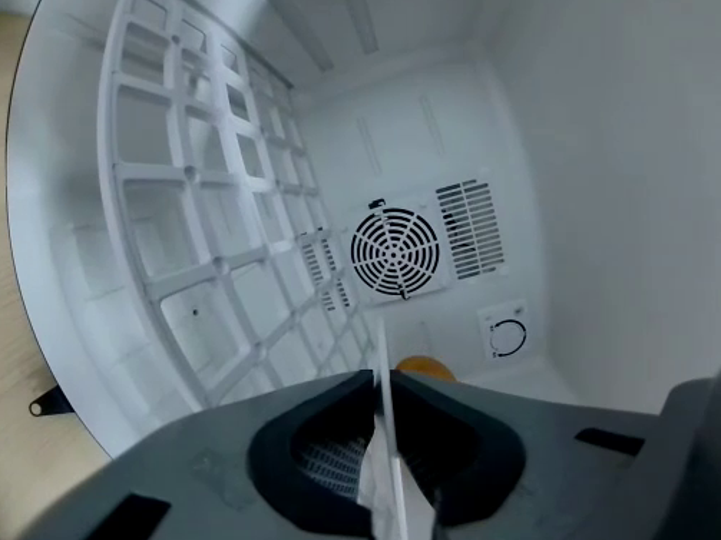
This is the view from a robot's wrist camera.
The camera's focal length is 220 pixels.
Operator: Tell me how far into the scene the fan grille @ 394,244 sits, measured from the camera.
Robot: That's 18.0 cm.
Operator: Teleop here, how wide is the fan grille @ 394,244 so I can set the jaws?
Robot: Somewhere near 7.6 cm.
